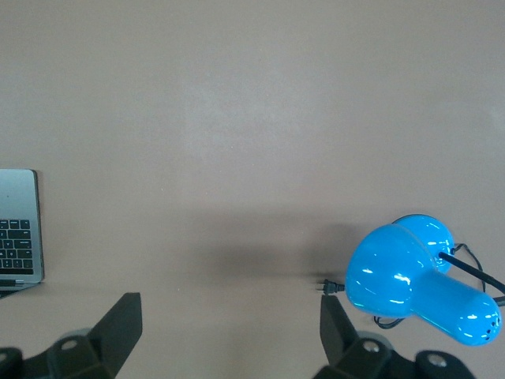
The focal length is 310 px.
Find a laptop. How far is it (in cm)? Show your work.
Location: (21, 264)
Endpoints: (22, 169), (22, 290)
Span in pixels = 290 - 169 = 121 px
Physical span ~ 22.7 cm
Distance from the camera = focal length * physical span / span in pixels = 310 * 22.7 / 121 = 58.2 cm
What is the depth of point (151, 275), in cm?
57.0
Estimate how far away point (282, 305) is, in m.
0.578
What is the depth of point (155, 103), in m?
0.535
